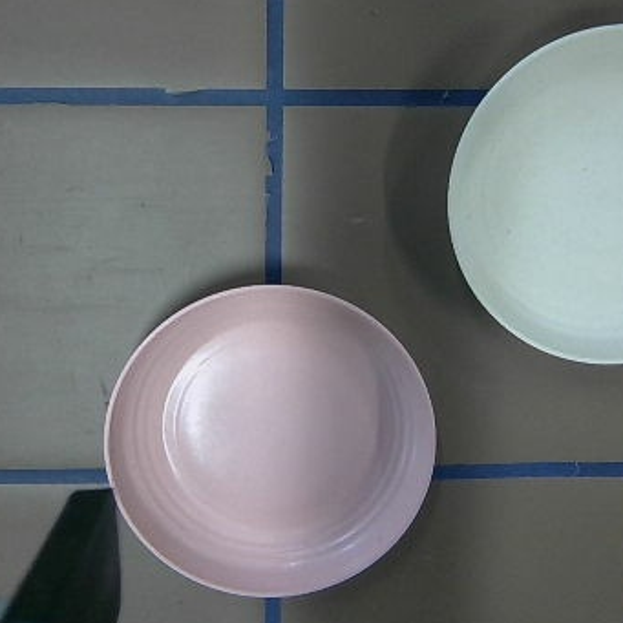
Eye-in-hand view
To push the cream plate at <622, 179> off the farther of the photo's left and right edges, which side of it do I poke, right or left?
right

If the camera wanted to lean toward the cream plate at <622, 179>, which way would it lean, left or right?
right

